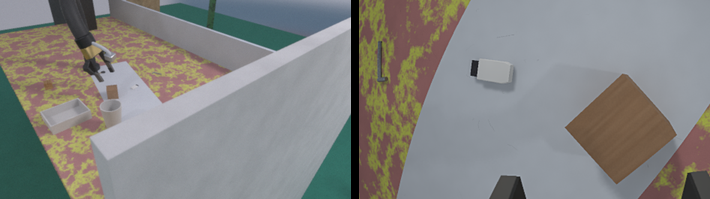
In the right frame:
Measured from the camera, the block at pixel column 621, row 128 is 0.142 m away.
Seen from the camera, pixel column 688, row 109 lies at a depth of 0.166 m.
The range from the camera to the plug at pixel column 492, row 70 is 0.220 m.
Of pixel column 398, row 3 and pixel column 480, row 47, the more remote from the camera is pixel column 398, row 3.
